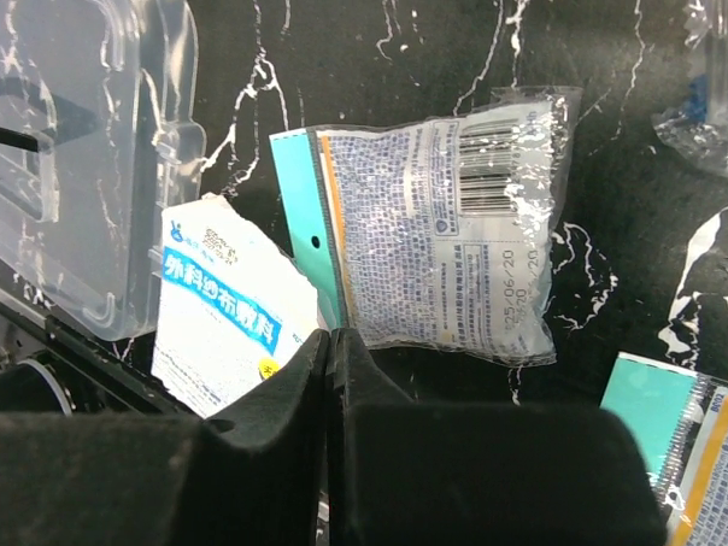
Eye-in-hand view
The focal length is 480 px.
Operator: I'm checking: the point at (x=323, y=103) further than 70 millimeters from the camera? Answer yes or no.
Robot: Yes
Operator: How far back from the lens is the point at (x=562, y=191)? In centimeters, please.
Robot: 13.0 centimeters
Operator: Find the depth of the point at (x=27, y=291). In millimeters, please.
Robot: 318 millimeters
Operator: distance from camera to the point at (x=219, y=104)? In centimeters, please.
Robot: 18.5 centimeters
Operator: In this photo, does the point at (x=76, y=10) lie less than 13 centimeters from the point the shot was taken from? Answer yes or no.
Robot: No
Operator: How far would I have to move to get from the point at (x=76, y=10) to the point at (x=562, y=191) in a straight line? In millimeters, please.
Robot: 225 millimeters
